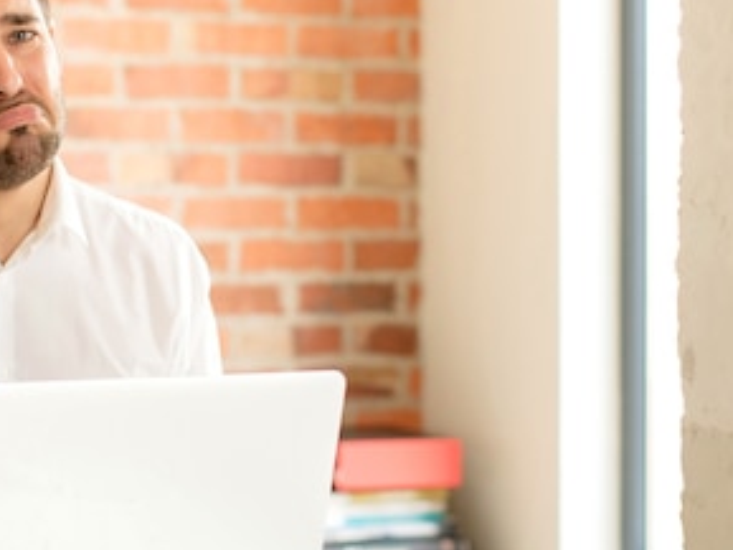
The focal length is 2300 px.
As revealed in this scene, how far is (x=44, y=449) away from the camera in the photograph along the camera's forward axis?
5.87ft

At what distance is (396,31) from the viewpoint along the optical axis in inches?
182

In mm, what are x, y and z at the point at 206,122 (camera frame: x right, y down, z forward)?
(-311, -297, 4475)

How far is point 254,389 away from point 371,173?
2.77 m

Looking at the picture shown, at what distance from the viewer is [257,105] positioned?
4522mm

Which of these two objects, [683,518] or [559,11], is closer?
[683,518]

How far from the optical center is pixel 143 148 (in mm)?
4413

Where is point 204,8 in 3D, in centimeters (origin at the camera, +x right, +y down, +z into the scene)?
(-32, -52, 446)

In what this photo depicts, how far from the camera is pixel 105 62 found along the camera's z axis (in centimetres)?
437

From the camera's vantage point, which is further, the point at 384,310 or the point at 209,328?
the point at 384,310

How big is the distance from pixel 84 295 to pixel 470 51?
1.72 meters

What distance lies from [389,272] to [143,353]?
1.77 meters

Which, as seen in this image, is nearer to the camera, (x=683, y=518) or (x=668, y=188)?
(x=683, y=518)

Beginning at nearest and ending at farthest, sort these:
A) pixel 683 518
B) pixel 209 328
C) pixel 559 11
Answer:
pixel 683 518 < pixel 209 328 < pixel 559 11

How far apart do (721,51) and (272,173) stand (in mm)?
2208

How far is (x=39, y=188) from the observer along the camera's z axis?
2897 mm

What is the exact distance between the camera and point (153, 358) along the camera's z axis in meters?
2.92

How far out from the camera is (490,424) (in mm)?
4408

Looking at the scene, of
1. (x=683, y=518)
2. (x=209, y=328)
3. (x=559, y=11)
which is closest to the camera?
(x=683, y=518)

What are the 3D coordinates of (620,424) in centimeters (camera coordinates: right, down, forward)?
(46, 27, 420)

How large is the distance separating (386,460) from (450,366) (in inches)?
14.7

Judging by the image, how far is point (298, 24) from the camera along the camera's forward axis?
14.9 ft

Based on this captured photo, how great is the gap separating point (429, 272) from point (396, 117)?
1.05 feet
